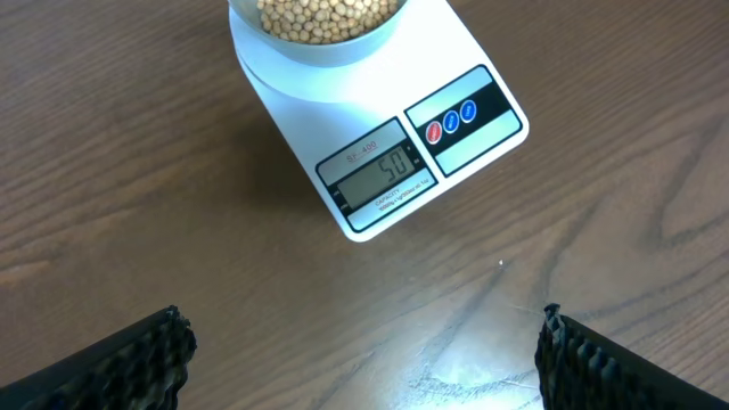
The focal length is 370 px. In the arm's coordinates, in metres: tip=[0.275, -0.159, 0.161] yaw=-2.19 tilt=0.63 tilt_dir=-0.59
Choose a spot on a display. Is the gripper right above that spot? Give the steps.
Display: pixel (385, 171)
Going straight down, the gripper lands at: (370, 295)
Offset right in the picture ≈ 0.010 m
Offset up in the picture ≈ 0.084 m
Picture right, in the arm's axes = (cos(yaw), sin(yaw)) = (cos(-2.19), sin(-2.19)) = (-0.580, -0.814)
Picture up, in the arm's axes = (-sin(yaw), cos(yaw)) = (0.814, -0.580)
Move = offset right × picture right + offset up × picture up = 0.010 × (-0.580, -0.814) + 0.084 × (0.814, -0.580) = (0.063, -0.057) m
New position = tip + move = (0.275, -0.159) + (0.063, -0.057) = (0.338, -0.216) m
Length of the move = √(0.063² + (-0.057)²) = 0.085 m
Lined up (within 0.02 m)? 0.085 ≥ 0.02, so no
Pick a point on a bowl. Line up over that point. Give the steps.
Bowl: pixel (337, 55)
Going straight down, the gripper lands at: (370, 295)
Offset right in the picture ≈ -0.020 m
Offset up in the picture ≈ 0.143 m
Picture right, in the arm's axes = (cos(yaw), sin(yaw)) = (cos(-2.19), sin(-2.19)) = (-0.580, -0.814)
Picture up, in the arm's axes = (-sin(yaw), cos(yaw)) = (0.814, -0.580)
Move = offset right × picture right + offset up × picture up = -0.020 × (-0.580, -0.814) + 0.143 × (0.814, -0.580) = (0.128, -0.067) m
New position = tip + move = (0.275, -0.159) + (0.128, -0.067) = (0.403, -0.226) m
Length of the move = √(0.128² + (-0.067)²) = 0.144 m
Lined up before moving (within 0.02 m)? 0.144 ≥ 0.02, so no
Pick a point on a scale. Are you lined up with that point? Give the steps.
Scale: pixel (395, 121)
Going straight down, the gripper lands at: (370, 295)
Offset right in the picture ≈ 0.017 m
Offset up in the picture ≈ 0.119 m
Picture right, in the arm's axes = (cos(yaw), sin(yaw)) = (cos(-2.19), sin(-2.19)) = (-0.580, -0.814)
Picture up, in the arm's axes = (-sin(yaw), cos(yaw)) = (0.814, -0.580)
Move = offset right × picture right + offset up × picture up = 0.017 × (-0.580, -0.814) + 0.119 × (0.814, -0.580) = (0.087, -0.083) m
New position = tip + move = (0.275, -0.159) + (0.087, -0.083) = (0.362, -0.242) m
Length of the move = √(0.087² + (-0.083)²) = 0.120 m
Lined up (within 0.02 m)? 0.120 ≥ 0.02, so no
